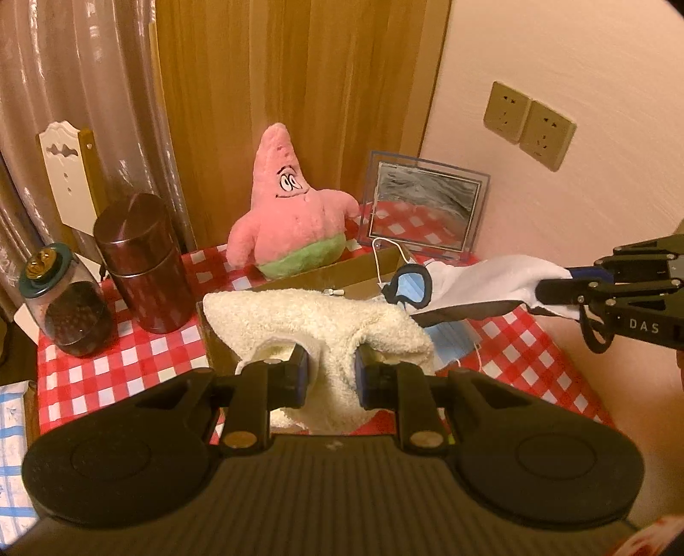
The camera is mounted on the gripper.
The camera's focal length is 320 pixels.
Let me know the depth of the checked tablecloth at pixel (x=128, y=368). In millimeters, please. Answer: 394 millimeters
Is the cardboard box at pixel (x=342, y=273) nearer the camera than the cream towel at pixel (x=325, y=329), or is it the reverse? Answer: the cream towel
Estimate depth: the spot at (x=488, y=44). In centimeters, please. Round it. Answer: 40 centimeters
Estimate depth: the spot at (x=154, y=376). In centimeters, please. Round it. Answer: 39 centimeters
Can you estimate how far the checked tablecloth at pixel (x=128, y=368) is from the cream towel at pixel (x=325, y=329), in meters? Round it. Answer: 0.41 meters
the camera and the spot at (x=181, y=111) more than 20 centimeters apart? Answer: yes
